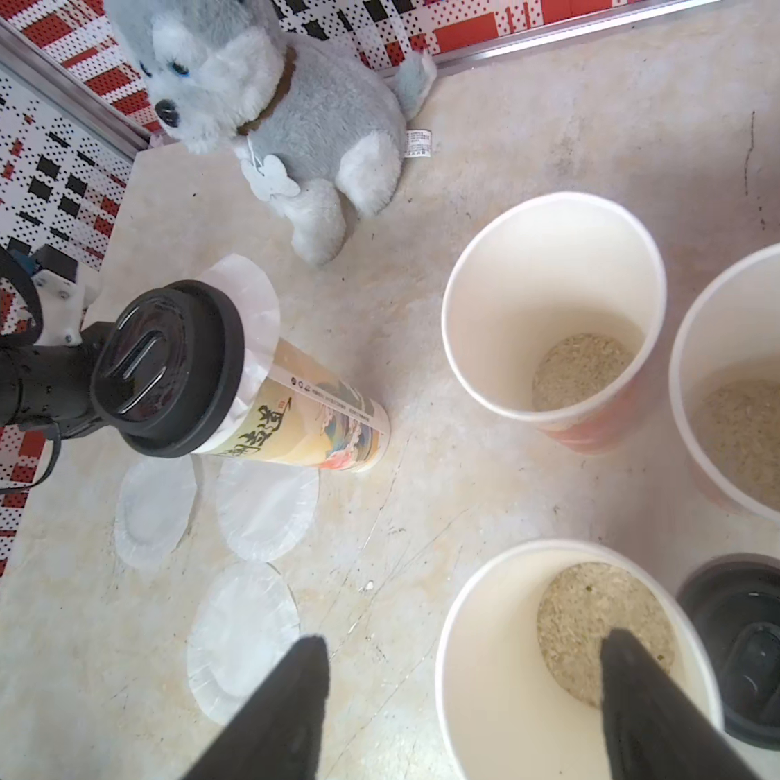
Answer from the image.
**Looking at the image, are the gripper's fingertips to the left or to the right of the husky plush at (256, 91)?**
right

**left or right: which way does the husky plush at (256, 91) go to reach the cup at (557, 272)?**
right

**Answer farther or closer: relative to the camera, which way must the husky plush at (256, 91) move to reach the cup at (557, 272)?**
closer

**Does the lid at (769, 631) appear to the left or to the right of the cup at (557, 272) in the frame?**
right

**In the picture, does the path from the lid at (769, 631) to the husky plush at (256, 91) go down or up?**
up

